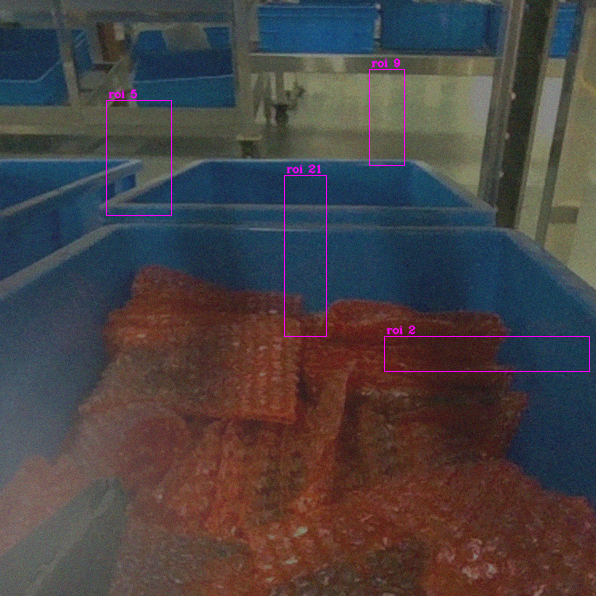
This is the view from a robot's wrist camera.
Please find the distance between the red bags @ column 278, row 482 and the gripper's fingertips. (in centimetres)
24.4 centimetres
